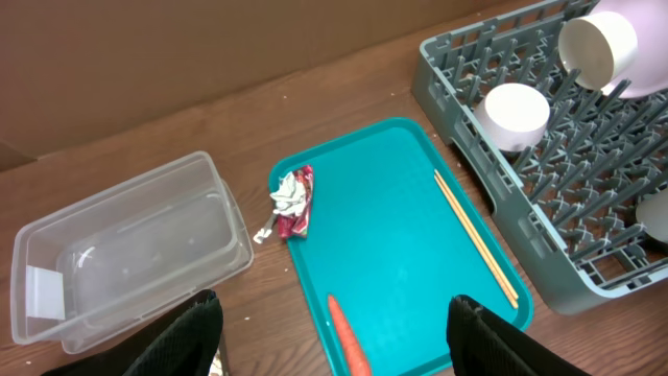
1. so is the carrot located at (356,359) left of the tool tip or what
No.
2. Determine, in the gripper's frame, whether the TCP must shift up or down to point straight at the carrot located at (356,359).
down
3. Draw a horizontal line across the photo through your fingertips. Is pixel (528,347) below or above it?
Below.
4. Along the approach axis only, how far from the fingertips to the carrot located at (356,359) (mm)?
236
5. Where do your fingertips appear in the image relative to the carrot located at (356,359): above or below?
Above.
